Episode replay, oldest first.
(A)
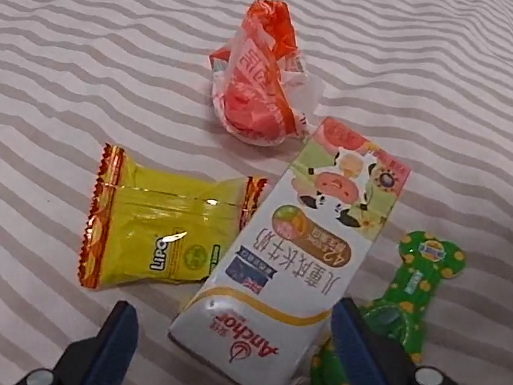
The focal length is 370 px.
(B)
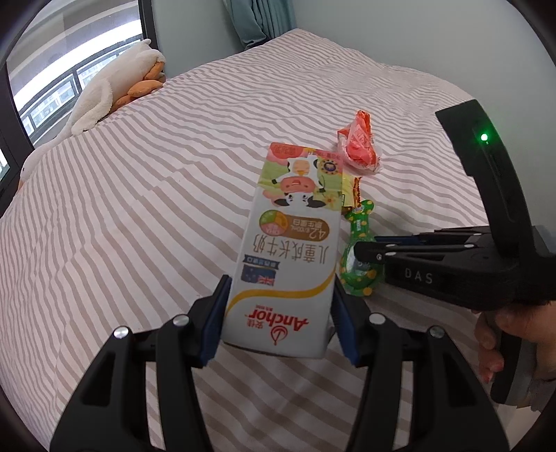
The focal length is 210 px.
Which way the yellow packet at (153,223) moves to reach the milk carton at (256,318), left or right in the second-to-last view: right.
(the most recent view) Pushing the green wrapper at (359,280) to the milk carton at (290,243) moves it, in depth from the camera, closer
